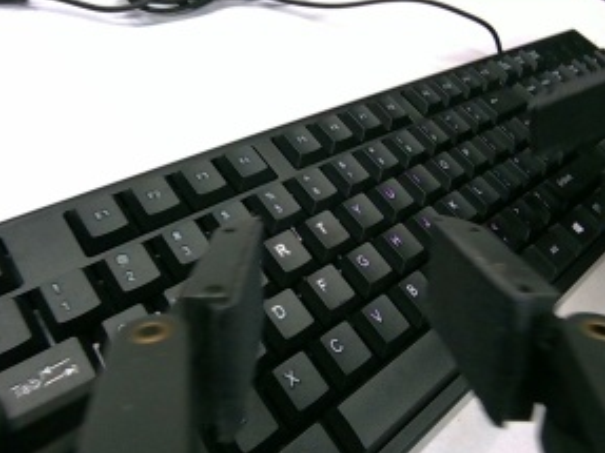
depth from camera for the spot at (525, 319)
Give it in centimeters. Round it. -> About 7 centimetres
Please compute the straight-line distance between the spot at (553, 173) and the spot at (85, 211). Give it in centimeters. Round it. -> About 22 centimetres
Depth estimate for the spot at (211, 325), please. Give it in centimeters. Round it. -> About 7 centimetres
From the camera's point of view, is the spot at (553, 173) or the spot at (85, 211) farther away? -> The spot at (553, 173)
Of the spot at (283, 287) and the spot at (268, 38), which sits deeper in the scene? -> The spot at (268, 38)
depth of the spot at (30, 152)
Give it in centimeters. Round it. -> About 19 centimetres
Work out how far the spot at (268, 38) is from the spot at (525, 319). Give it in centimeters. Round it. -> About 25 centimetres
